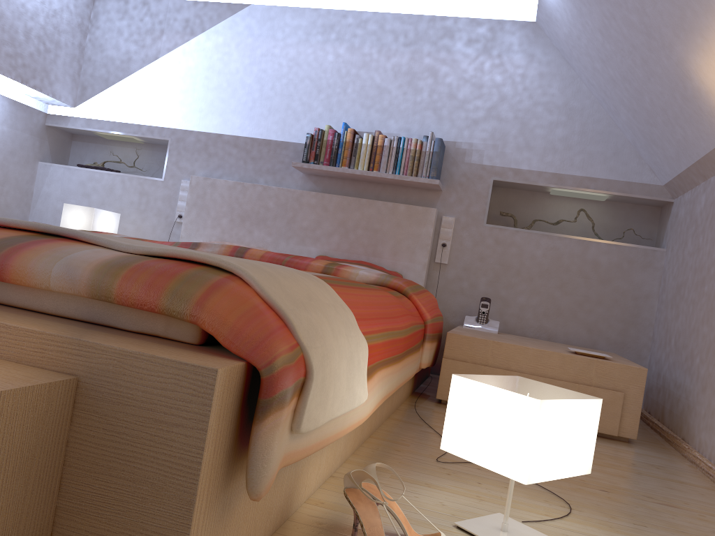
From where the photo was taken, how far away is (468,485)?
1.68 meters

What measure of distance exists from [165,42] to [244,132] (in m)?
0.90

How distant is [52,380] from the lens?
2.74ft

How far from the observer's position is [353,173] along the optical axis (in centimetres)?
371

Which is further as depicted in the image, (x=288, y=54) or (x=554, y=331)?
(x=288, y=54)

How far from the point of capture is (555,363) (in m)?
2.71

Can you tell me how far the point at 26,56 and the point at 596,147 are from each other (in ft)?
11.8

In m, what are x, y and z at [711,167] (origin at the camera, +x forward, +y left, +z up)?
(2.82, -1.61, 0.46)

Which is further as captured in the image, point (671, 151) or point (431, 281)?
point (431, 281)

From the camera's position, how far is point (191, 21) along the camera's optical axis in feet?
14.0

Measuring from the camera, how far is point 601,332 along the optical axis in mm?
3558

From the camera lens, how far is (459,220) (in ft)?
12.4

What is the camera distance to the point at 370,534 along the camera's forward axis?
1.16m

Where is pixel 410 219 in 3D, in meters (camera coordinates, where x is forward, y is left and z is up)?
(3.75, -0.32, 0.29)

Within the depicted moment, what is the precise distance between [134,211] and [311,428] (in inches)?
143

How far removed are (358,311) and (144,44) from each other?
11.7 feet

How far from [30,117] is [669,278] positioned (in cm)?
426

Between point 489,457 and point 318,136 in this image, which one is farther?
point 318,136

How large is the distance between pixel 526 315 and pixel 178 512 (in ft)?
10.1

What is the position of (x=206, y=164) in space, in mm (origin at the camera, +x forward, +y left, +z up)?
(4191, 1023, 702)

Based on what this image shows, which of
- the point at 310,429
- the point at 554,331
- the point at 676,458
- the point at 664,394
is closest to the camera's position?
the point at 310,429

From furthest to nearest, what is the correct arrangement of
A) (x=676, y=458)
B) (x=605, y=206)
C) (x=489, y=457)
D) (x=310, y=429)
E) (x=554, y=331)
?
(x=605, y=206)
(x=554, y=331)
(x=676, y=458)
(x=489, y=457)
(x=310, y=429)

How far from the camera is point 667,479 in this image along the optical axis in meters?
2.12
